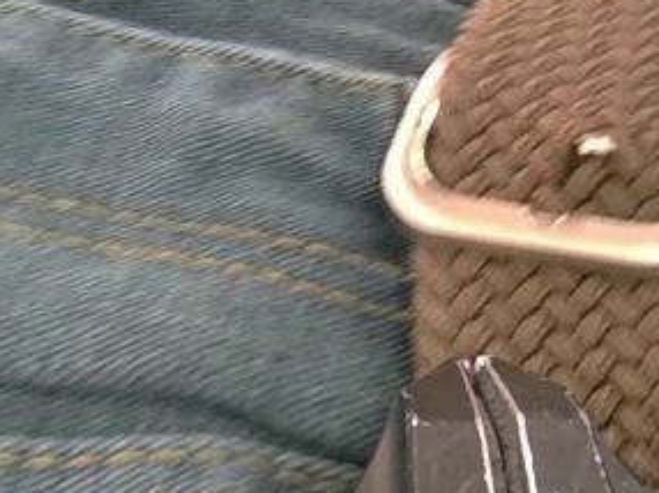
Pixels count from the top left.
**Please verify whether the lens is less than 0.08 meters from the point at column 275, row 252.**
no

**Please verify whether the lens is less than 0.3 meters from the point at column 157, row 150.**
yes

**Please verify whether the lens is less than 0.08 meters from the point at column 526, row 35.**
no

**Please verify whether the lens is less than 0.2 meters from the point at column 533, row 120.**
yes

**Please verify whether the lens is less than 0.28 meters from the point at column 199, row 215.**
yes

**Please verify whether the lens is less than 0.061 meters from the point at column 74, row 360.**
no

